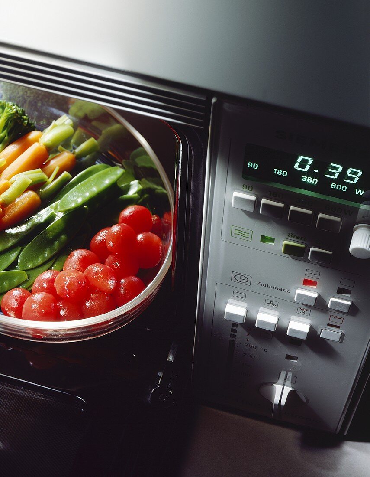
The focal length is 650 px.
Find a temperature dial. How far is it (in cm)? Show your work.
Position in the image: (281, 394)
Endpoints: (271, 416), (291, 373)
Size in pixels = √((291 − 271)² + (416 − 373)²) = 47 px
True size ≈ 3.3 cm
Depth = focal length × true size ÷ size in pixels = 650 × 3.3 ÷ 47 = 45.6 cm
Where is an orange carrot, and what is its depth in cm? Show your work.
Position in the image: (61, 162)
Endpoints: (43, 171), (75, 157)
Size in pixels = √((75 − 43)² + (171 − 157)²) = 35 px
True size ≈ 3.0 cm
Depth = focal length × true size ÷ size in pixels = 650 × 3.0 ÷ 35 = 55.7 cm
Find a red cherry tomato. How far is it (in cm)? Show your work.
Position in the image: (148, 249)
Endpoints: (147, 232), (149, 267)
Size in pixels = √((149 − 147)² + (267 − 232)²) = 35 px
True size ≈ 2.8 cm
Depth = focal length × true size ÷ size in pixels = 650 × 2.8 ÷ 35 = 52.0 cm
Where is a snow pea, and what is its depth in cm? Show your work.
Position in the image: (52, 239)
Endpoints: (18, 267), (87, 208)
Size in pixels = √((87 − 18)² + (267 − 208)²) = 91 px
True size ≈ 7.2 cm
Depth = focal length × true size ÷ size in pixels = 650 × 7.2 ÷ 91 = 51.4 cm
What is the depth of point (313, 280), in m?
0.39
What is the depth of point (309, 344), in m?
0.42
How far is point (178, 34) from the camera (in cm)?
34.6
